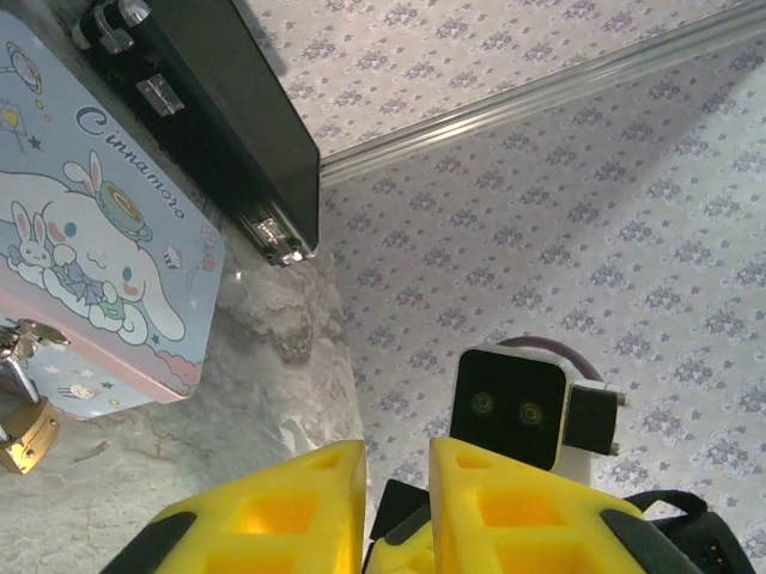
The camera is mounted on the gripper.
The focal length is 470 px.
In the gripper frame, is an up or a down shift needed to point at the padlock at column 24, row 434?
down
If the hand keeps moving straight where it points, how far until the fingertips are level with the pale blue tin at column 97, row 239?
14.6 cm
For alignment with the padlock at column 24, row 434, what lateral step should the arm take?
left by 17.5 cm
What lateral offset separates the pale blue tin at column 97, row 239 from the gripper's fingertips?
left by 14.6 cm
